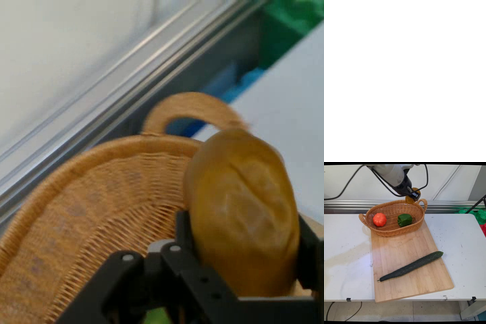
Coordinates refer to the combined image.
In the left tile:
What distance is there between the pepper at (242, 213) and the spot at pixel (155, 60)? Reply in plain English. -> Around 46.1 cm, point to point.
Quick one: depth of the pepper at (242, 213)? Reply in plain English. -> 14.6 cm, roughly.
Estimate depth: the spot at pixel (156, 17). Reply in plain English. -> It's roughly 60.5 cm from the lens.
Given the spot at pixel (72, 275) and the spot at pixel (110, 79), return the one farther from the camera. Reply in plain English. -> The spot at pixel (110, 79) is farther.
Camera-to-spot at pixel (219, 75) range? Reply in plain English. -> Close to 71.0 cm.
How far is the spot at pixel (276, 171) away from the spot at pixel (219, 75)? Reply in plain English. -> Close to 58.0 cm.
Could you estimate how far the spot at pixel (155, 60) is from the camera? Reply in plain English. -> 57.7 cm.
